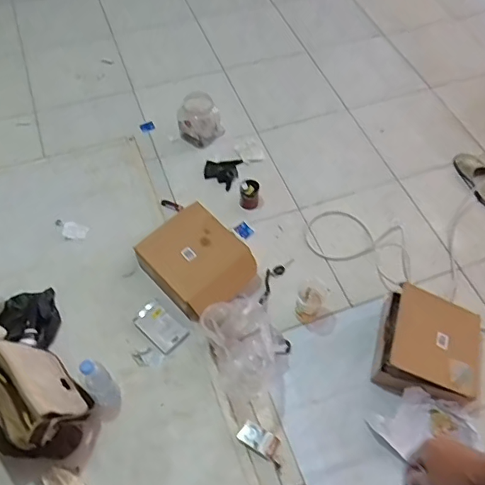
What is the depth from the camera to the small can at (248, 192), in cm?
166.6
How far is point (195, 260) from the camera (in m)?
1.435
